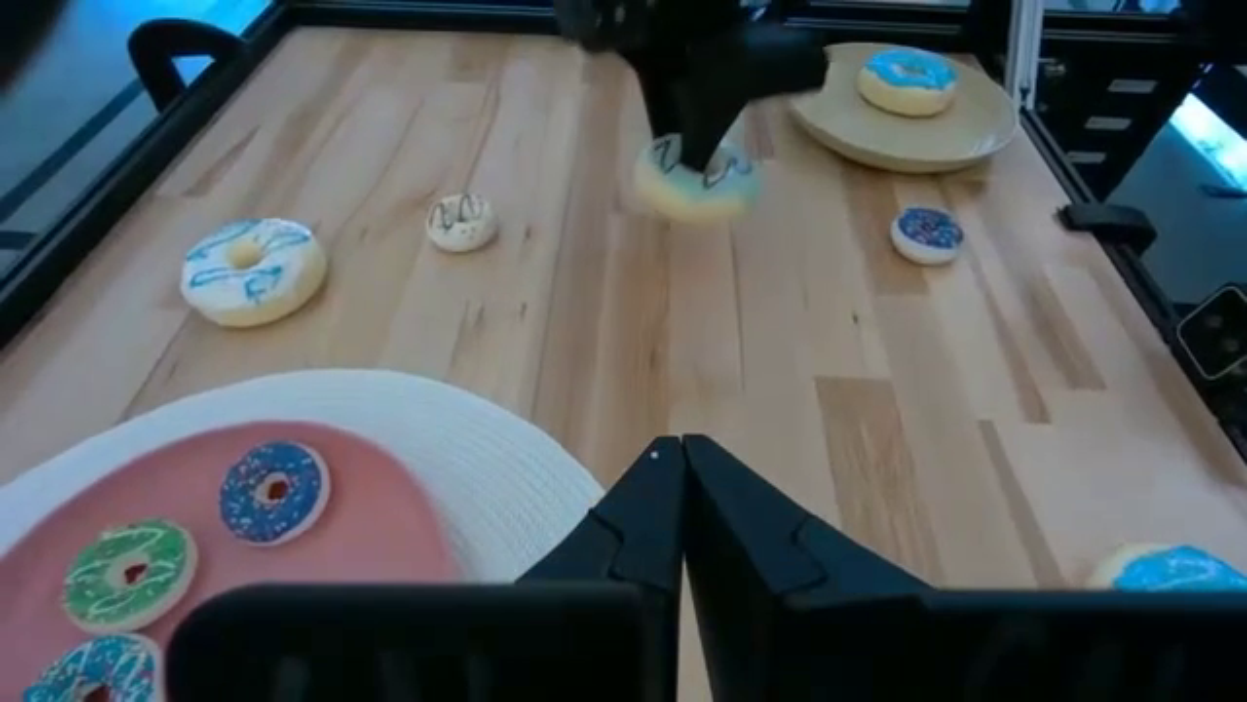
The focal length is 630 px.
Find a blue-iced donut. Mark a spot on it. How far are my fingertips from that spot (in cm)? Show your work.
Where the fingertips would meet: at (686, 468), depth ≈ 11.0 cm
Blue-iced donut: at (275, 486), depth ≈ 29.7 cm
Ahead = object depth − fingertip depth = 29.7 − 11.0 = 18.7 cm
Right of the fingertips ≈ -17.7 cm
Down from the fingertips ≈ 4.2 cm
Total distance = √(ahead² + right² + down²) = √(18.7² + (-17.7)² + 4.2²) = 26.1 cm
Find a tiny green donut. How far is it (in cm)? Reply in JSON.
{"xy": [127, 576], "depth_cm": 26.9}
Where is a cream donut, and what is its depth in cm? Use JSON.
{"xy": [258, 266], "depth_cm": 38.5}
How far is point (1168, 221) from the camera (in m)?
1.906
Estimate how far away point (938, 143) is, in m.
0.527
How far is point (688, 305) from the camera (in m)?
0.413
